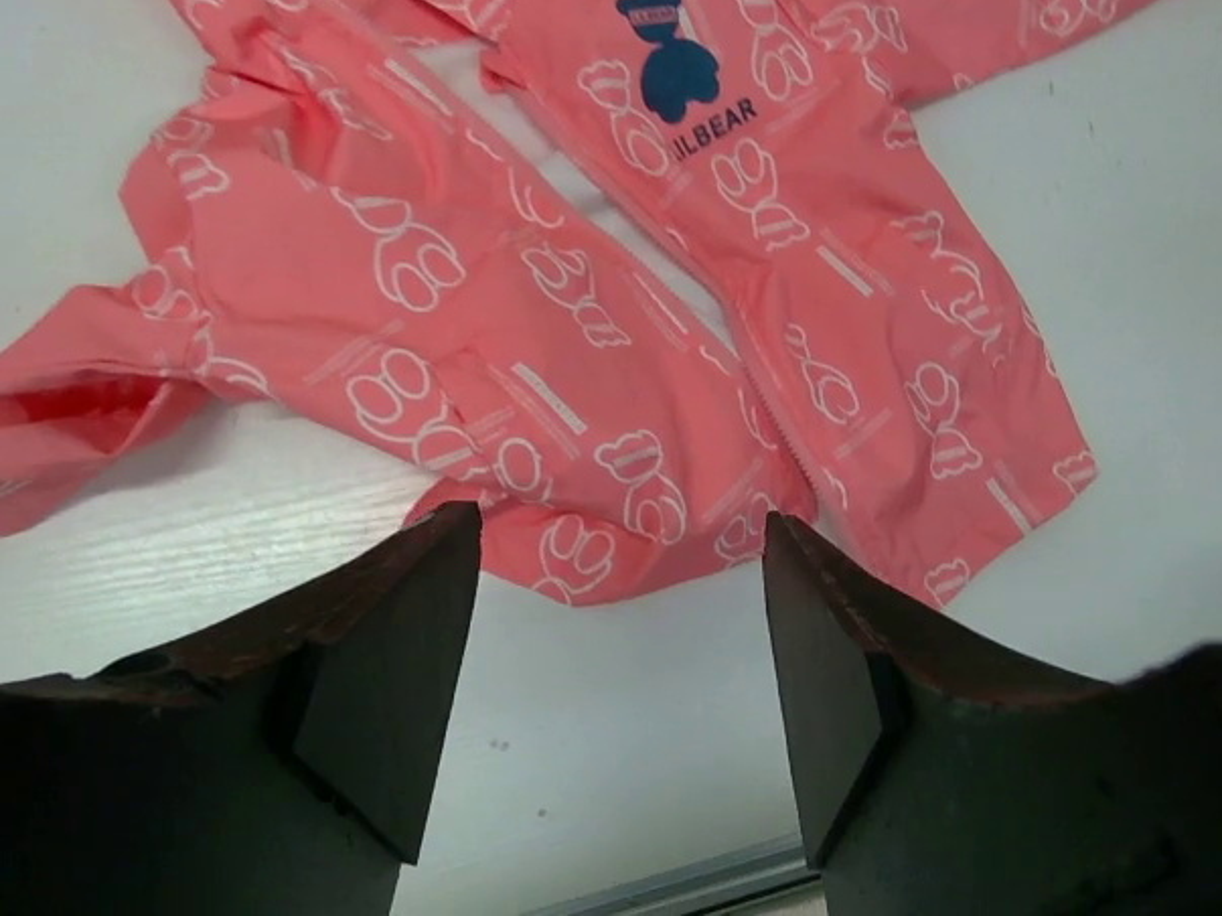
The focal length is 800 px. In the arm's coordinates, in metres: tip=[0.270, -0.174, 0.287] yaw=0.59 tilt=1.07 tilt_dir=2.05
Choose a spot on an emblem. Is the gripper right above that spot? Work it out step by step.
Emblem: pixel (665, 55)
Spot straight below the gripper: (530, 559)
Error right in the image ≈ 0.060 m
Error up in the image ≈ 0.270 m
Image right, in the arm's axes = (cos(yaw), sin(yaw)) = (cos(0.59), sin(0.59)) = (0.831, 0.556)
Image up, in the arm's axes = (-sin(yaw), cos(yaw)) = (-0.556, 0.831)
Move = error right · image right + error up · image up = 0.060 · (0.831, 0.556) + 0.270 · (-0.556, 0.831) = (-0.100, 0.258) m
Goal = tip + move = (0.270, -0.174) + (-0.100, 0.258) = (0.170, 0.084) m
Distance to move = √((-0.100)² + 0.258²) = 0.277 m
Lined up (within 0.02 m)? 0.277 ≥ 0.02, so no
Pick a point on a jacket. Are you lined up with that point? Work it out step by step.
Jacket: pixel (608, 309)
Spot straight below the gripper: (530, 559)
Error right in the image ≈ 0.032 m
Error up in the image ≈ 0.124 m
Image right, in the arm's axes = (cos(yaw), sin(yaw)) = (cos(0.59), sin(0.59)) = (0.831, 0.556)
Image up, in the arm's axes = (-sin(yaw), cos(yaw)) = (-0.556, 0.831)
Move = error right · image right + error up · image up = 0.032 · (0.831, 0.556) + 0.124 · (-0.556, 0.831) = (-0.042, 0.121) m
Goal = tip + move = (0.270, -0.174) + (-0.042, 0.121) = (0.228, -0.053) m
Distance to move = √((-0.042)² + 0.121²) = 0.128 m
Lined up (within 0.02 m)? 0.128 ≥ 0.02, so no
